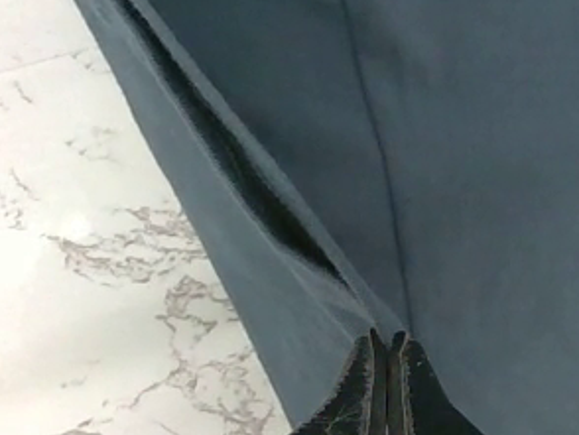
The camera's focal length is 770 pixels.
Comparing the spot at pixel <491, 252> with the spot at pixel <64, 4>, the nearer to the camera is the spot at pixel <64, 4>.
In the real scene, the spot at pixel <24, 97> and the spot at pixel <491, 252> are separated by 15.7 cm, point to point.
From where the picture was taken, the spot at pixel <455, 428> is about 9.6 cm away.
